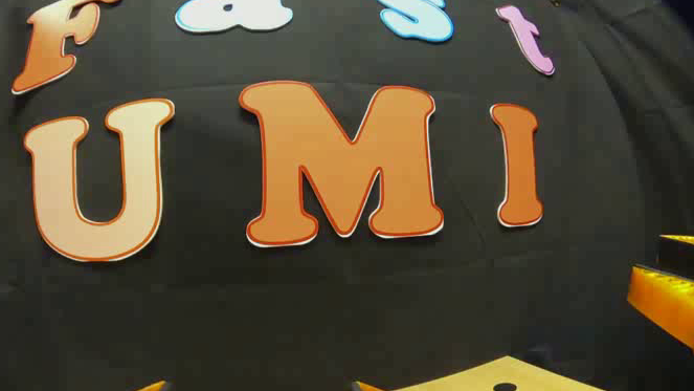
the spot at [7, 264] depth (from camera) (centimetres): 42.9
sensor-to-spot at [64, 388] distance (centimetres): 42.1
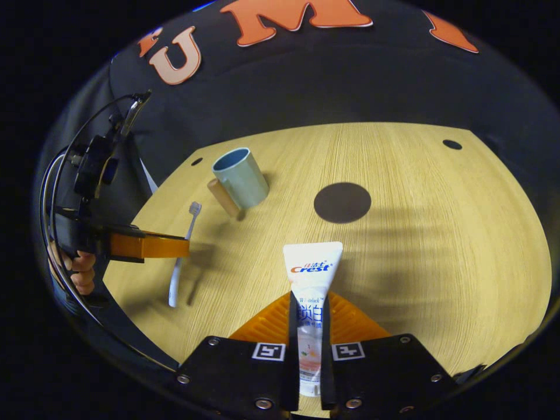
the toothpaste at [310, 280] depth (from camera) (centimetres): 12.8
sensor-to-dark coaster at [342, 202] distance (centimetres): 30.7
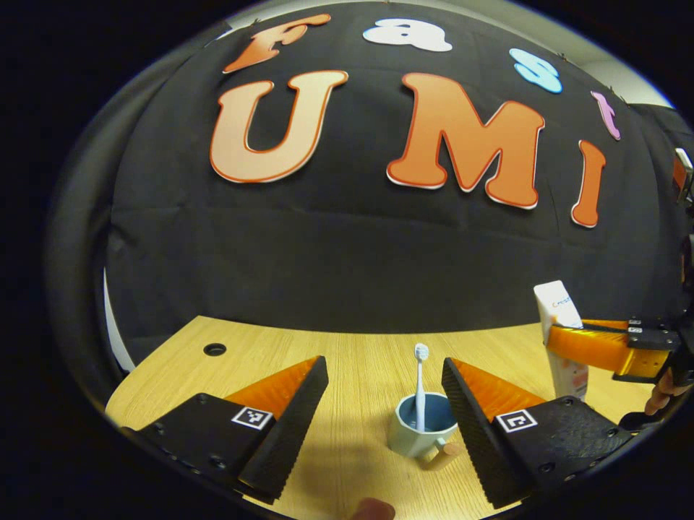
the spot at [468, 241] depth (from camera) (centimetres): 46.1
sensor-to-spot at [424, 152] distance (centimetres): 41.2
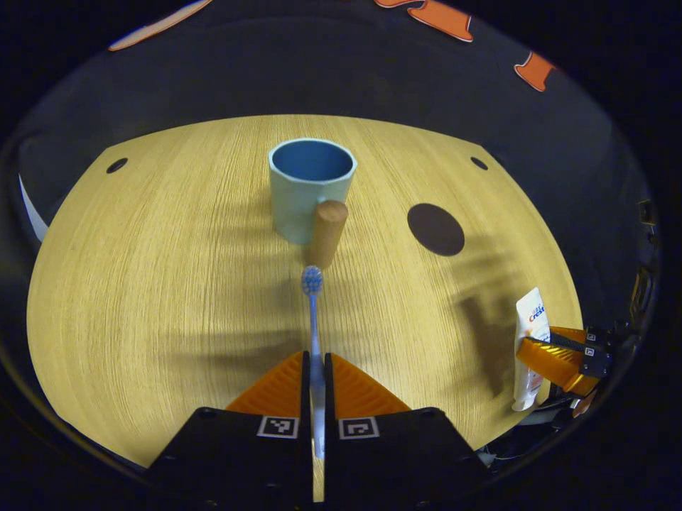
the spot at [187, 220] depth (from camera) (centimetres): 23.9
sensor-to-spot at [185, 140] distance (centimetres): 31.6
